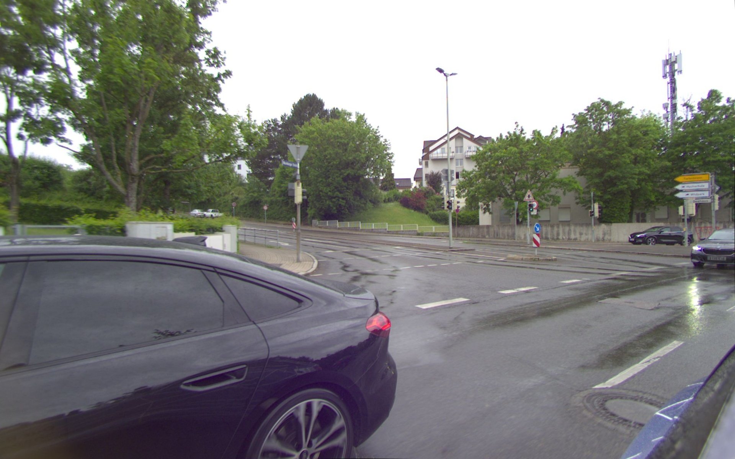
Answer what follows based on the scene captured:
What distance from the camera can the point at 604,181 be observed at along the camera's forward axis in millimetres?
40776

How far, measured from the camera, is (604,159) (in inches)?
1538

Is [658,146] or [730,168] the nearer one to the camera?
[658,146]

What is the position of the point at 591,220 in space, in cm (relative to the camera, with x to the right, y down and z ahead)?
(2656, -50, 4410)

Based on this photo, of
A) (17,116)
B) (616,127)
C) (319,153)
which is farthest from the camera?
(319,153)

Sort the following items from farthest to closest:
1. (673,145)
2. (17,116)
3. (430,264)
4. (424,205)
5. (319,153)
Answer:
(424,205)
(319,153)
(673,145)
(17,116)
(430,264)

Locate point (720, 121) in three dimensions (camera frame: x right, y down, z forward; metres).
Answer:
(31.59, -8.80, 33.51)

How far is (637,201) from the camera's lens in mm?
40159

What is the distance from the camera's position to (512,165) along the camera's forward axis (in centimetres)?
3848

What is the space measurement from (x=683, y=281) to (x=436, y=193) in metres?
57.4

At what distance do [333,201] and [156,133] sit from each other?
31.5 metres

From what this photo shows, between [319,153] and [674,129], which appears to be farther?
[319,153]

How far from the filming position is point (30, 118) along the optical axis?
54.6 ft

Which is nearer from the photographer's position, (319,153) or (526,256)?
(526,256)

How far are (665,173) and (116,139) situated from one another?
45205 mm

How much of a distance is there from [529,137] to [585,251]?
19365mm

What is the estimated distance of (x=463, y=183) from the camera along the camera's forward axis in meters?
39.9

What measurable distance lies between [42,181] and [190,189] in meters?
9.91

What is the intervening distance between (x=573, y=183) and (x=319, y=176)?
1134 inches

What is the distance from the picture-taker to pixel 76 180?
27.6 metres

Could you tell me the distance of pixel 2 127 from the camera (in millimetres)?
16971

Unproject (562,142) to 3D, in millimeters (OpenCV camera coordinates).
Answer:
(18631, -7456, 35456)

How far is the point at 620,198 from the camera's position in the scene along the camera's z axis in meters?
36.1
